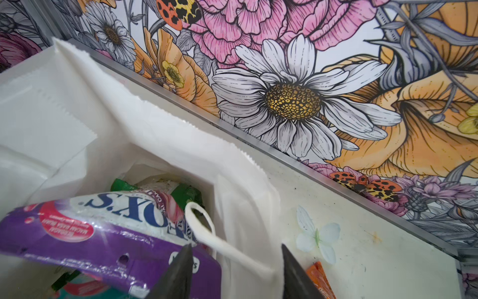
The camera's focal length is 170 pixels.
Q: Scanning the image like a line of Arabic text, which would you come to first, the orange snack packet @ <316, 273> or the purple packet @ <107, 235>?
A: The orange snack packet
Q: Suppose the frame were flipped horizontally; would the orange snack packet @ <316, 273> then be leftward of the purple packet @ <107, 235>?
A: Yes
